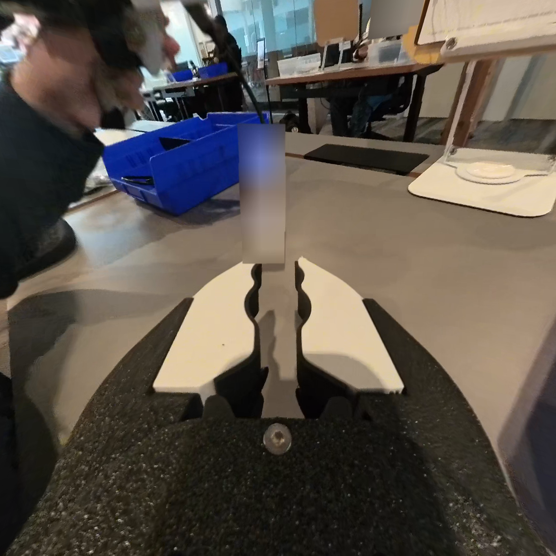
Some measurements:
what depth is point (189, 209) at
Approximately 43.7cm
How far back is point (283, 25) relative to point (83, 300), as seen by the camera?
Approximately 345.1cm
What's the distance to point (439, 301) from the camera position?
Approximately 22.0cm
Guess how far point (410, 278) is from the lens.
Approximately 24.5cm
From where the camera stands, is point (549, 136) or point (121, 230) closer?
Point (121, 230)
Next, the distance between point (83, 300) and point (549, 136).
Approximately 357.2cm
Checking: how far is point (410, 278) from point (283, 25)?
Approximately 534.8cm
